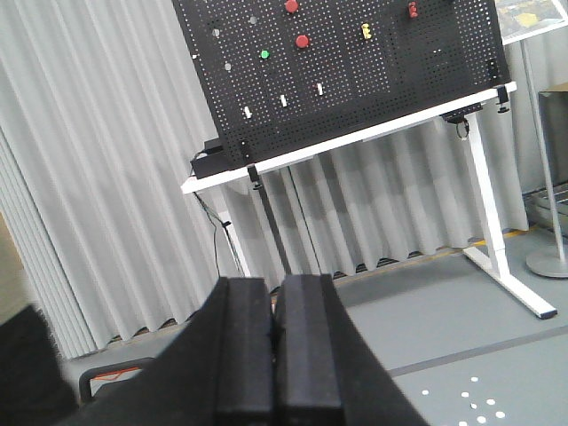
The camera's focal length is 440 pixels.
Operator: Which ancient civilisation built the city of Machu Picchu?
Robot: Machu Picchu was built by the Inca civilisation.
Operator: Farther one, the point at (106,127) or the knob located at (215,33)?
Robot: The point at (106,127)
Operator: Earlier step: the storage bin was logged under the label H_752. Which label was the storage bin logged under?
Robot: The storage bin was logged under the label H_752.
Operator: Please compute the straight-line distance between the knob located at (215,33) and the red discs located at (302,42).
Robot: 0.28 m
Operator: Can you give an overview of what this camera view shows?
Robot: The view is tilted and shows an indoor space with a dark board mounted above a white-framed table. Behind and below it hangs pale, pleated material, and the floor is grey. Dark gripper parts fill the bottom of the view.
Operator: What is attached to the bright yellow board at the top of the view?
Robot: The board is black, not yellow; small coloured pieces are on it.
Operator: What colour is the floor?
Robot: The floor is grey.
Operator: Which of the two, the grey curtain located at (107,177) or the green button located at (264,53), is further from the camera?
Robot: The grey curtain
